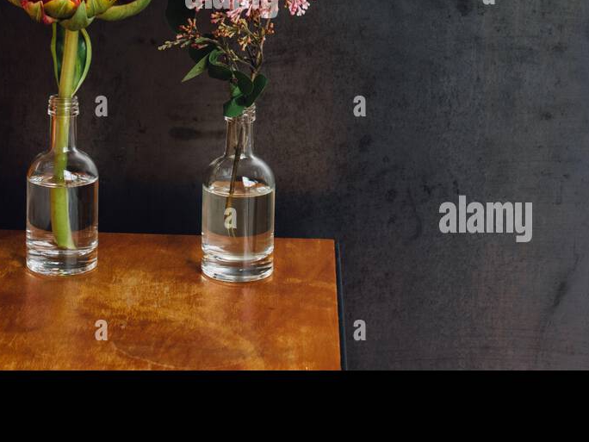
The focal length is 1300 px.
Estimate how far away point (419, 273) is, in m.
0.92
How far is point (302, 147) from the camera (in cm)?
91.0
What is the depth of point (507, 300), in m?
0.91
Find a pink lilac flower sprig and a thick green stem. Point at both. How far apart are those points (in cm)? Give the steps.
Pink lilac flower sprig: at (241, 7), depth ≈ 82.6 cm
Thick green stem: at (63, 141), depth ≈ 83.5 cm
Gap across the image ≈ 14.4 cm
Depth gap = 83.5 − 82.6 = 0.9 cm
Straight-line distance = √(gap across the image² + depth gap²) = √(14.4² + 0.9²) = 14.4 cm
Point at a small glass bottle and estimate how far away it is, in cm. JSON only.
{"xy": [62, 201], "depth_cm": 82.9}
